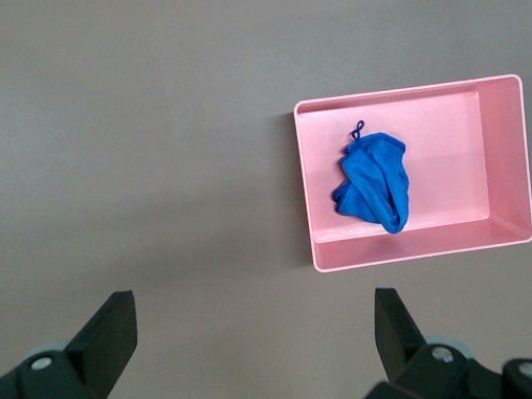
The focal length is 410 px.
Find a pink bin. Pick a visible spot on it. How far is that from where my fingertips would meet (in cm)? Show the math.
Where the fingertips would meet: at (255, 296), depth ≈ 16.4 cm
Pink bin: at (462, 129), depth ≈ 65.4 cm
Forward = object depth - fingertip depth = 65.4 - 16.4 = 49.0 cm
Right of the fingertips ≈ 30.2 cm
Down from the fingertips ≈ -9.2 cm
Total distance = √(forward² + right² + down²) = √(49.0² + 30.2² + (-9.2)²) = 58.3 cm
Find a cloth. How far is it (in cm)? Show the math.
Location: (371, 195)
Edge pixels: (363, 219), (393, 139)
Size in the image = √((393 - 363)² + (219 - 139)²) = 85 px
Real size ≈ 13.4 cm
Depth = focal length · real size / size in the image = 410 · 13.4 / 85 = 64.6 cm
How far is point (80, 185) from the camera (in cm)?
64.3
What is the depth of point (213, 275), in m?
0.660
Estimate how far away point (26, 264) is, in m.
0.649
